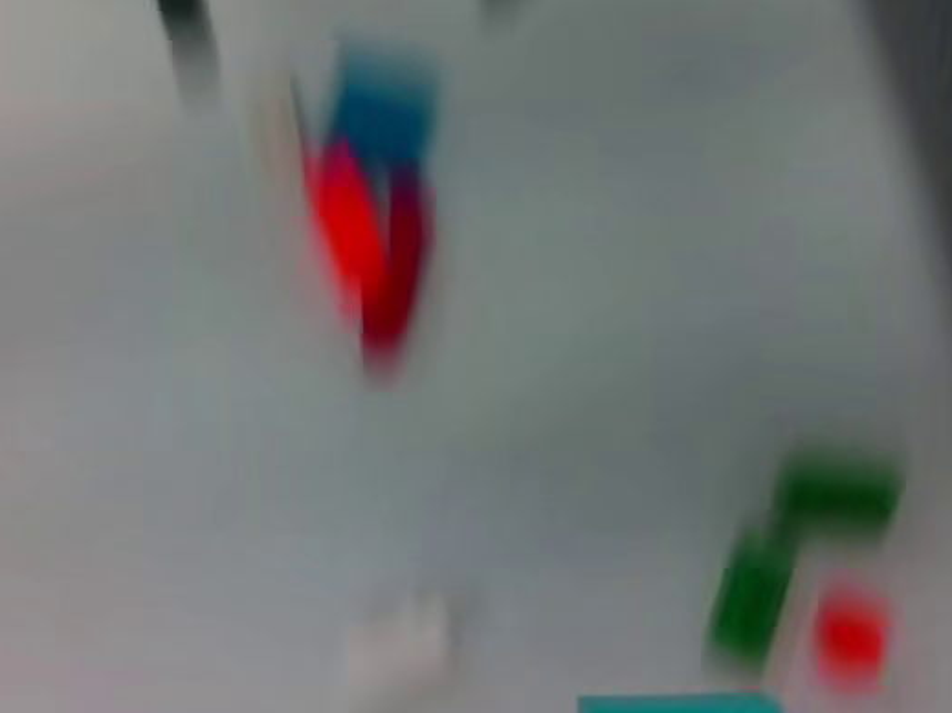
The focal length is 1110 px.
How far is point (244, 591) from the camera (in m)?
0.34
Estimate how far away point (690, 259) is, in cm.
37.7
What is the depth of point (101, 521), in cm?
34.8
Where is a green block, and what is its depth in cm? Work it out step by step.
Pixel: (751, 596)
Opposite edges: (732, 656), (772, 536)
Size in pixels = √((772 − 732)² + (656 − 536)²) = 126 px
Physical size ≈ 3.8 cm
Distance = focal length × physical size / size in pixels = 1110 × 3.8 / 126 = 33.5 cm
